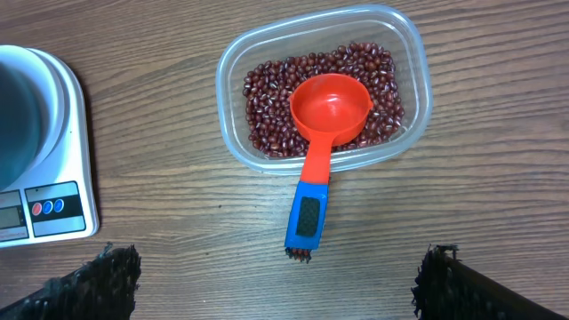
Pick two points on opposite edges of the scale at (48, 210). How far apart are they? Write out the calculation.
True size ~ 20.7 cm
Edges: (49, 54), (49, 241)
Size in the image = 241 - 54 = 187 px
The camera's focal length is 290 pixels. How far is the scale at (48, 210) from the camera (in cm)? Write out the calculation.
Depth = focal length * true size / size in the image = 290 * 20.7 / 187 = 32.1 cm
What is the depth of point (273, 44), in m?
0.236
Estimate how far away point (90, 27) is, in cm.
34.1
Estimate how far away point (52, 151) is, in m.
0.310
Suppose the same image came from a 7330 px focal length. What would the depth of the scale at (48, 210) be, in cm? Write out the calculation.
Depth = focal length * true size / size in the image = 7330 * 20.7 / 187 = 811.4 cm
